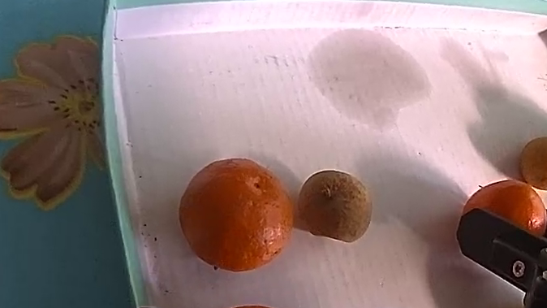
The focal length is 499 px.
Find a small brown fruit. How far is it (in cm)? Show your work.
Pixel: (334, 207)
Edges: (327, 238), (341, 171)
Span in the image = √((341 − 327)² + (238 − 171)²) = 68 px
True span ≈ 2.3 cm
Depth = focal length × true span / span in the image = 499 × 2.3 / 68 = 16.9 cm
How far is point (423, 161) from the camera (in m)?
0.205
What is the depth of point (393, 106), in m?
0.211
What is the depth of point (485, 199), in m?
0.176
